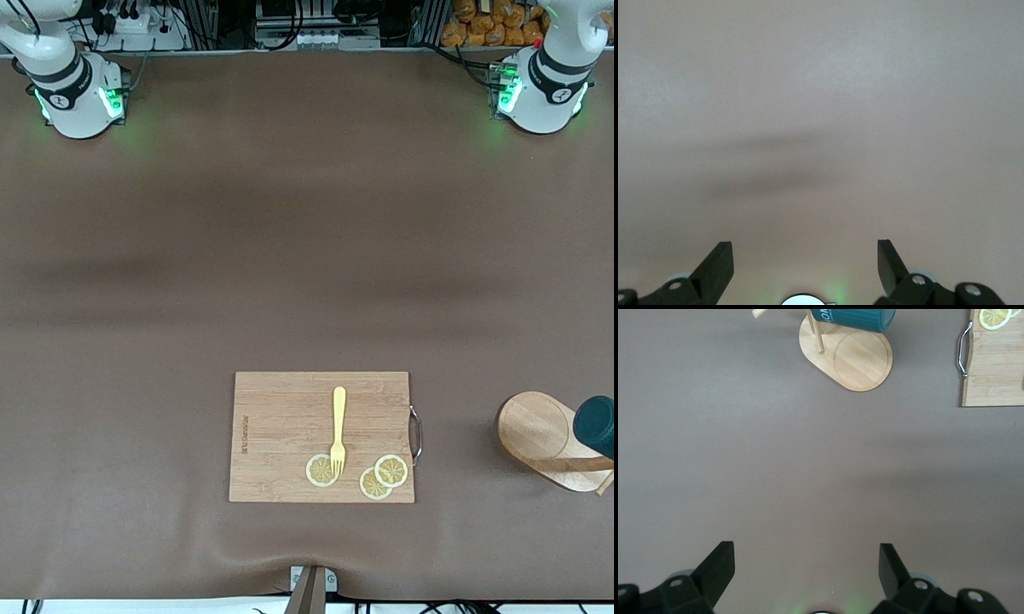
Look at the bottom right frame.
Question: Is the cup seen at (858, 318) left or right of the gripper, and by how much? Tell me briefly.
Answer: 54mm right to line up with the cup seen at (858, 318).

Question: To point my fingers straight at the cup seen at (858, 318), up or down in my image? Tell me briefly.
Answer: Up in the wrist-cam view.

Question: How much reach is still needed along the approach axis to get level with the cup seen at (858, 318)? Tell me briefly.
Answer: About 155mm.

